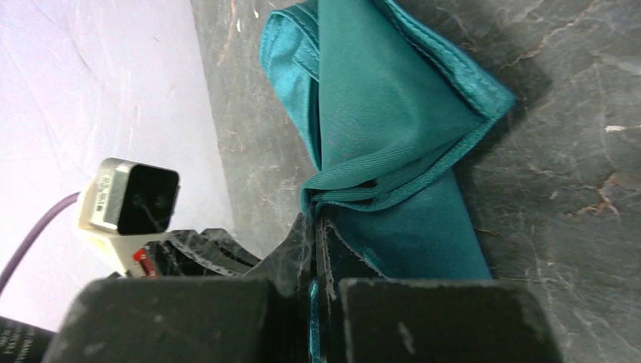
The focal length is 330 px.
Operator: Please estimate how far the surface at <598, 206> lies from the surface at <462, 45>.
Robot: The distance is about 6.1 cm.
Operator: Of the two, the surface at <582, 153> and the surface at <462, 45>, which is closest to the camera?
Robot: The surface at <582, 153> is in front.
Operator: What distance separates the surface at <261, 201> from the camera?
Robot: Around 34.2 cm.
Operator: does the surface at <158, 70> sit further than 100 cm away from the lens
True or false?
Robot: False.
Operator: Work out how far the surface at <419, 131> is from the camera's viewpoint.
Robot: 10.3 cm or so.
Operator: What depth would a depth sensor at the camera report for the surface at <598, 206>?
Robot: Roughly 8.2 cm from the viewpoint.
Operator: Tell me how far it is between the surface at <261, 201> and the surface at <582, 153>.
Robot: The distance is about 29.0 cm.
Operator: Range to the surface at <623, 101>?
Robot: 7.4 cm, roughly.
